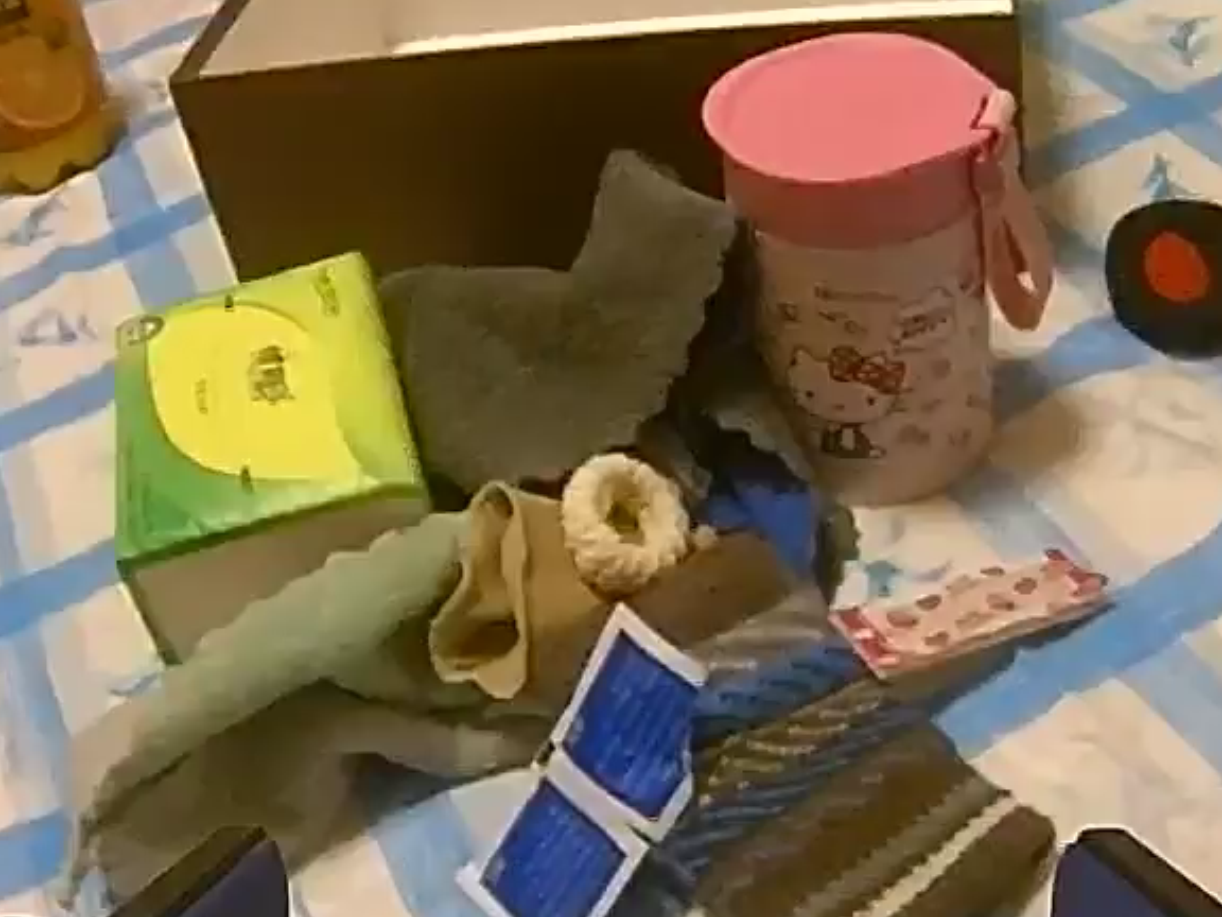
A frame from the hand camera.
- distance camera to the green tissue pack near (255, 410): 19.8in
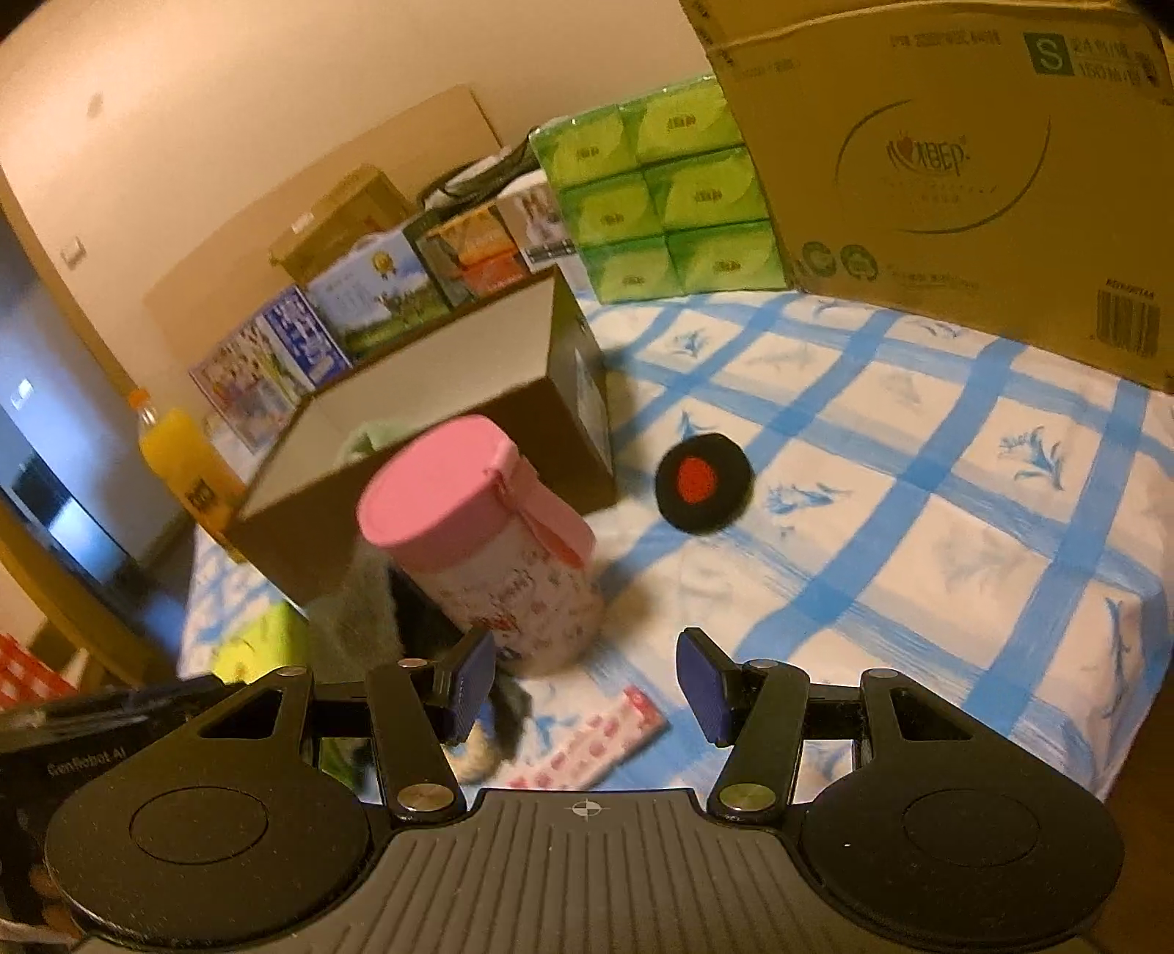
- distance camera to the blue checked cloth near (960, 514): 10.5in
